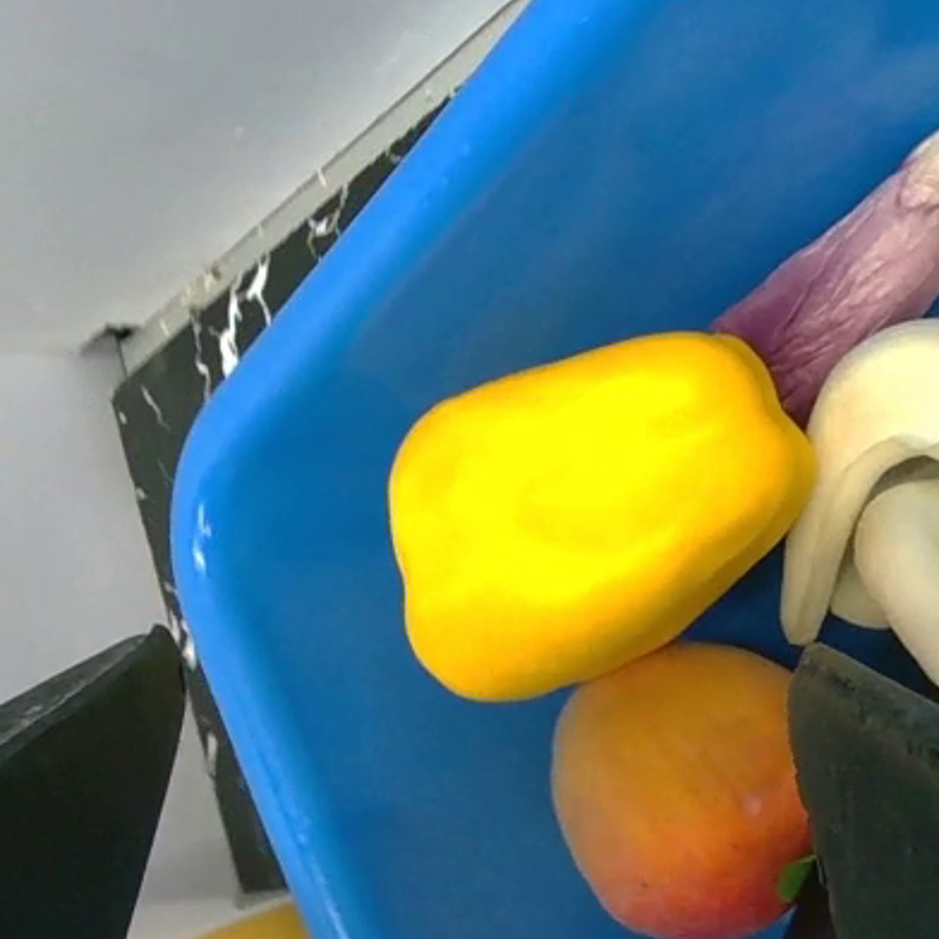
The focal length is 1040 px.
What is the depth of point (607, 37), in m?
0.174
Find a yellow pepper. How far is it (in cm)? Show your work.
Pixel: (600, 482)
Endpoints: (401, 576), (805, 442)
Apparent size = √((805 − 401)² + (576 − 442)²) = 426 px
Real size ≈ 8.6 cm
Depth = focal length × real size ÷ apparent size = 1040 × 8.6 ÷ 426 = 21.0 cm
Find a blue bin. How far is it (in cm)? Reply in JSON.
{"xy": [712, 82], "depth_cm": 19.0}
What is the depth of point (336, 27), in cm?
35.3
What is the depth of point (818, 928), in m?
0.229
